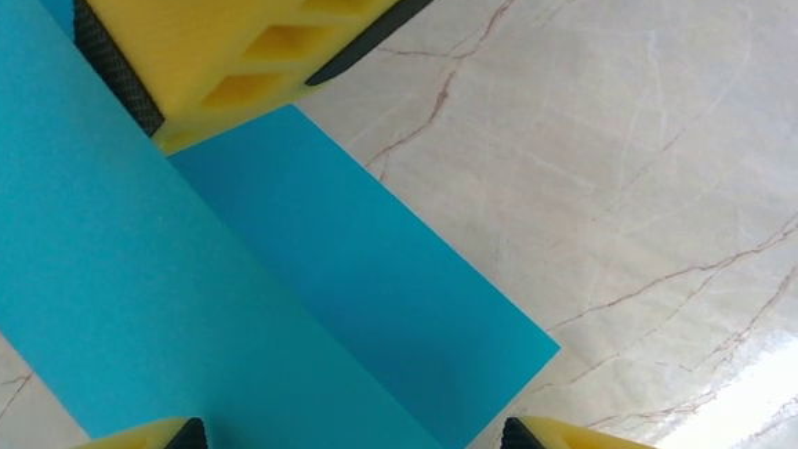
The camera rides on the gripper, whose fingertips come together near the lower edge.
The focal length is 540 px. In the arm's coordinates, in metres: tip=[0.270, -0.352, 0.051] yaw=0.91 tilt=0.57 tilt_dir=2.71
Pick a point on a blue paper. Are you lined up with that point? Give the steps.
Blue paper: pixel (421, 321)
Where the gripper would land: (371, 408)
Error right in the image ≈ 0.012 m
Error up in the image ≈ 0.020 m
Image right, in the arm's axes = (cos(yaw), sin(yaw)) = (cos(0.91), sin(0.91)) = (0.614, 0.790)
Image up, in the arm's axes = (-sin(yaw), cos(yaw)) = (-0.790, 0.614)
Move = error right × image right + error up × image up = 0.012 × (0.614, 0.790) + 0.020 × (-0.790, 0.614) = (-0.008, 0.022) m
New position = tip + move = (0.270, -0.352) + (-0.008, 0.022) = (0.262, -0.330) m
Length of the move = √((-0.008)² + 0.022²) = 0.023 m
Lined up (within 0.02 m)? 0.023 ≥ 0.02, so no
